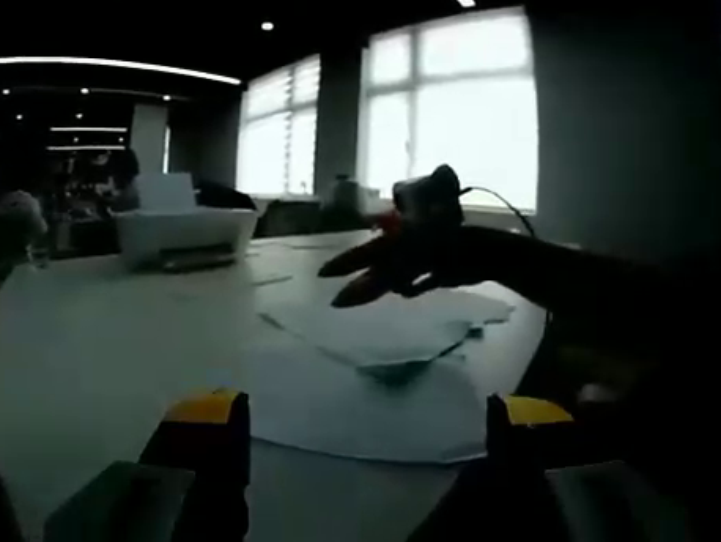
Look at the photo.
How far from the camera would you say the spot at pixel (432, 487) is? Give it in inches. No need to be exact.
8 in
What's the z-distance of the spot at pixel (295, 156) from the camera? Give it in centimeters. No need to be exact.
375 cm
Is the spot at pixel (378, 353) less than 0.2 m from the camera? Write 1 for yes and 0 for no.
0
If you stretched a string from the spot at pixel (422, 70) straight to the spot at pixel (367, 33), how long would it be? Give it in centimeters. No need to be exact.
87 cm
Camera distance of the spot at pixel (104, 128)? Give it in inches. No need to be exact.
162 in
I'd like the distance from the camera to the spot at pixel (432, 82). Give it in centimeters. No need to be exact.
254 cm
